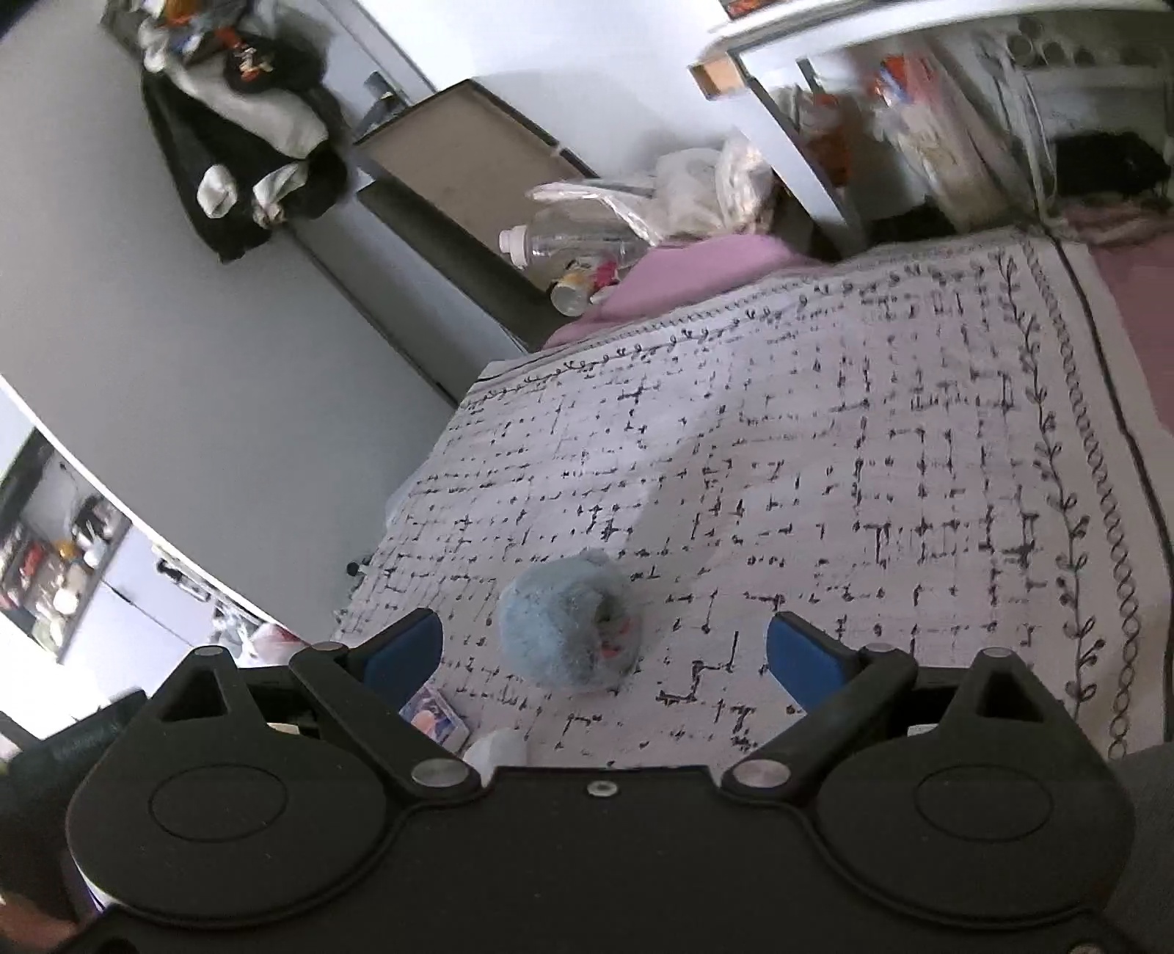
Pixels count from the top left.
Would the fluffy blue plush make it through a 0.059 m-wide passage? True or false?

False.

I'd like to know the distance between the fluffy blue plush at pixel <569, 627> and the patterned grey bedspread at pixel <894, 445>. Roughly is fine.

About 0.22 m.

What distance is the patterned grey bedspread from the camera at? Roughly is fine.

About 0.30 m.

